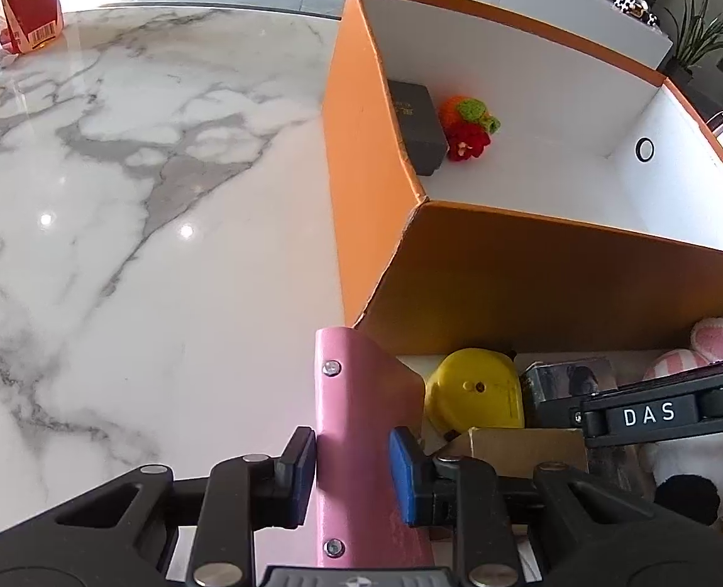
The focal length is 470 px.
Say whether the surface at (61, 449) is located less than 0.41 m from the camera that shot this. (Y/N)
Y.
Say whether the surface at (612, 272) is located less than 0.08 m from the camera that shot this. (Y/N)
N.
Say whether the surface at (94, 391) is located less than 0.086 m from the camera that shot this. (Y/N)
N.
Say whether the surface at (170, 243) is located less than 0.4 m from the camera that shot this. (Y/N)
Y.
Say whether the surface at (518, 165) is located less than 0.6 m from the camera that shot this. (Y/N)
Y.
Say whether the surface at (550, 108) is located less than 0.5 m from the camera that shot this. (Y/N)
Y.
